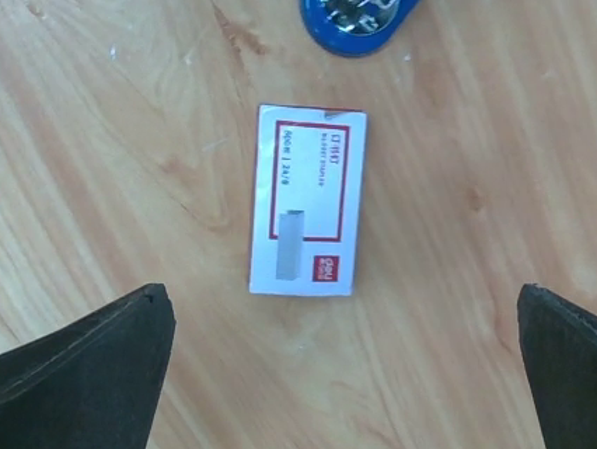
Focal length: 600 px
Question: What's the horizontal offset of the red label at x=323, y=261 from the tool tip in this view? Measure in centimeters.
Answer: Roughly 0.4 cm left for the red label at x=323, y=261.

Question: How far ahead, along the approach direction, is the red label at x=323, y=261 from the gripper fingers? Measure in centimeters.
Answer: Around 5.2 cm forward.

